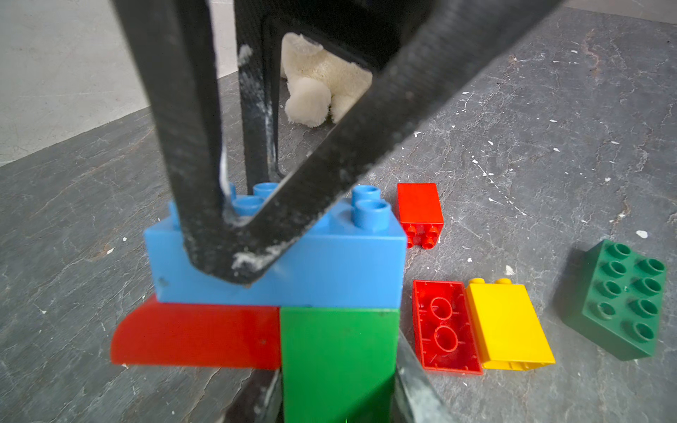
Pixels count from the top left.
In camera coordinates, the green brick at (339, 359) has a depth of 6.4 cm.
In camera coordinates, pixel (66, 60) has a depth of 35.1 cm.
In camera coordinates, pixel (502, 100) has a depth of 31.3 cm.
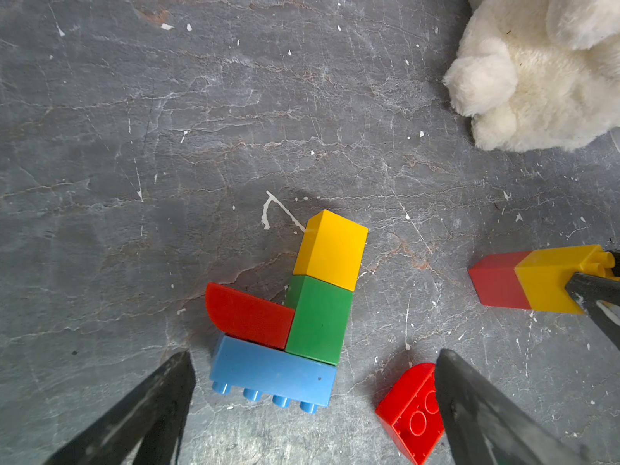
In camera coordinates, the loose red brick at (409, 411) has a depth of 16.9 cm.
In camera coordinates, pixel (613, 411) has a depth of 26.1 cm.
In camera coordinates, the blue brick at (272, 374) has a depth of 13.5 cm.
